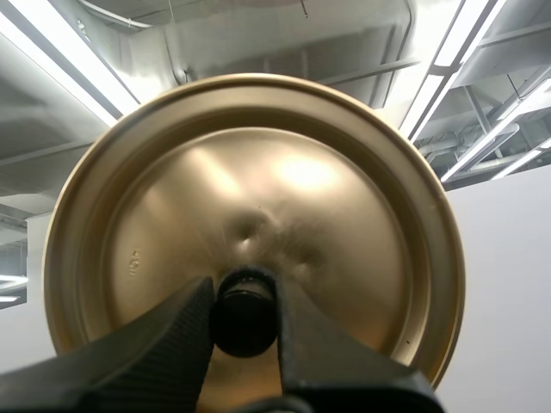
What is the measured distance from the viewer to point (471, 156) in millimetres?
3860

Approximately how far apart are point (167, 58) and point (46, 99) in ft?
2.35

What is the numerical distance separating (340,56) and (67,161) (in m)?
2.05

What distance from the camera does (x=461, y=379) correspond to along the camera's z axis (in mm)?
381

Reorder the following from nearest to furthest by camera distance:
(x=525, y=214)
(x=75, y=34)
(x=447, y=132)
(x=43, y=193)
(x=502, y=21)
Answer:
(x=525, y=214) → (x=75, y=34) → (x=502, y=21) → (x=43, y=193) → (x=447, y=132)

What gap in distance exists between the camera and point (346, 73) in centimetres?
221.5

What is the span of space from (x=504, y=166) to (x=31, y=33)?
522.0cm

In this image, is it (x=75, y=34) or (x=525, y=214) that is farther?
(x=75, y=34)

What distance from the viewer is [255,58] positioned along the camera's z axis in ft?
6.46

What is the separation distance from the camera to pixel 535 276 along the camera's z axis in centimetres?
40.4

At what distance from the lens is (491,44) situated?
7.252 ft

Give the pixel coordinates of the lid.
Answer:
(284, 190)

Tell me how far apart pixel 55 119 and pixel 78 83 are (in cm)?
63.1

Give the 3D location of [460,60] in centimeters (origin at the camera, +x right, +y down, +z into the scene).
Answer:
(108.6, -88.4, 201.7)

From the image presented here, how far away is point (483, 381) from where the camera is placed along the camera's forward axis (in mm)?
378

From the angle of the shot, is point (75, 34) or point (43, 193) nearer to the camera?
point (75, 34)

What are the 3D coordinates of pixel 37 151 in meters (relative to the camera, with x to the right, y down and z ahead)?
(-1.664, -0.374, 2.258)

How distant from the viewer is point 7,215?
10.915 ft
